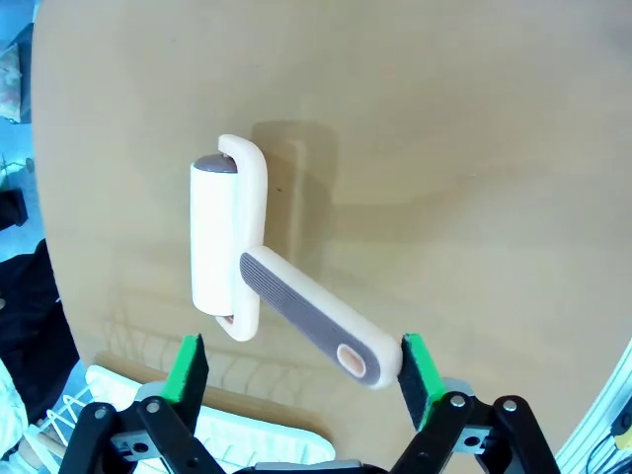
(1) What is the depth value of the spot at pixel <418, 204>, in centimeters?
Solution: 23.4 cm
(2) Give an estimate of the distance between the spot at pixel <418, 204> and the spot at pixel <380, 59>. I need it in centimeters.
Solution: 9.9 cm
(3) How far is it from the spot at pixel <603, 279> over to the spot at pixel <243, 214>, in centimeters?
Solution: 28.1 cm
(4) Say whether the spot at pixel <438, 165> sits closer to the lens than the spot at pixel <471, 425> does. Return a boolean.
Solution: false
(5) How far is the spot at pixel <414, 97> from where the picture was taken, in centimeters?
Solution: 20.7 cm
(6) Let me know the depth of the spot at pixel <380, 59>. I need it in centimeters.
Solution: 20.0 cm
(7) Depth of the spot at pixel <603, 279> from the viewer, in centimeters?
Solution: 22.3 cm
